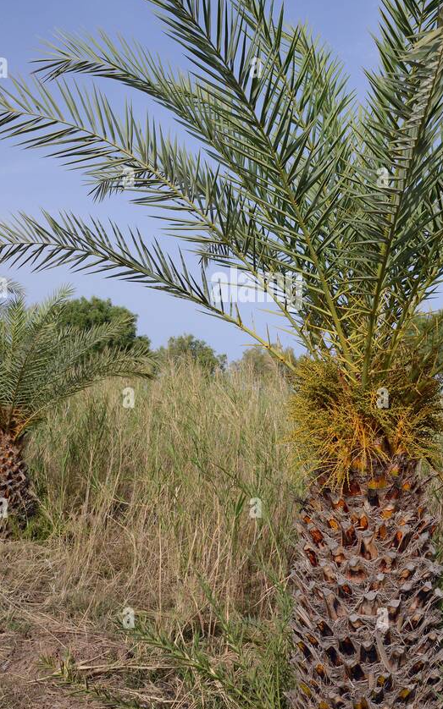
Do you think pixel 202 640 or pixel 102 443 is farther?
pixel 102 443

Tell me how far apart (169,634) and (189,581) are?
62cm

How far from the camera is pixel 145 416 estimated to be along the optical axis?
681 cm

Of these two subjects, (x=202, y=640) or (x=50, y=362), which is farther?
(x=50, y=362)

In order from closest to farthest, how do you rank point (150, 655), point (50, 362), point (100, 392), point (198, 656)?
point (198, 656), point (150, 655), point (50, 362), point (100, 392)

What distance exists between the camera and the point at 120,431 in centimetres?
662

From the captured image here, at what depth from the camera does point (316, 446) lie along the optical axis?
271cm

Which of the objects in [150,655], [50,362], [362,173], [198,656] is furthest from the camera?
[50,362]

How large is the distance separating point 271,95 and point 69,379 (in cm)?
423

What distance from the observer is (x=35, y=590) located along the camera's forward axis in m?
4.93

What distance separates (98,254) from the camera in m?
3.11

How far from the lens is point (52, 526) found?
20.1 feet

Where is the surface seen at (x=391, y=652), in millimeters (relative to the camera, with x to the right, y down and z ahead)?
(655, 1143, 2598)

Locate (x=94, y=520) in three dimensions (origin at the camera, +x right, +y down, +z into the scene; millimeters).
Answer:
(-1002, 1315, 5461)

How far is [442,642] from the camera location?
9.70 ft

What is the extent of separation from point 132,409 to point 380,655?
4.77m

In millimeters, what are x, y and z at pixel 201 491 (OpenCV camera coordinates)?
(-143, 989, 4948)

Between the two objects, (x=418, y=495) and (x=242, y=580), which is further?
(x=242, y=580)

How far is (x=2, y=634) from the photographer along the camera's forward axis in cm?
424

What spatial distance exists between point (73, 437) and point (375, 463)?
15.6ft

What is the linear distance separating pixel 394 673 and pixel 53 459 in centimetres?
487

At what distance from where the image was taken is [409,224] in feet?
8.17

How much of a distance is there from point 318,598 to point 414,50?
2.03 meters
